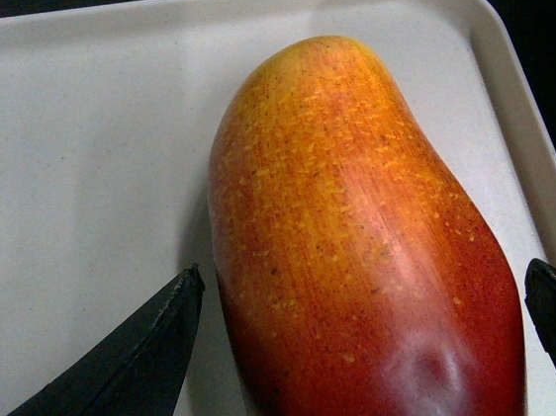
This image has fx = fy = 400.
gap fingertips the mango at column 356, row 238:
3.3 centimetres
